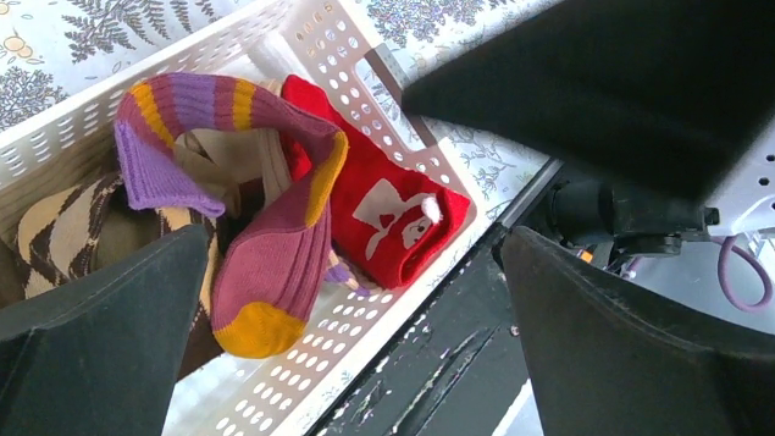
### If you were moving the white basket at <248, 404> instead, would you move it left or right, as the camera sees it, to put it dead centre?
right

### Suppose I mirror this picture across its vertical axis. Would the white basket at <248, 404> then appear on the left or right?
right

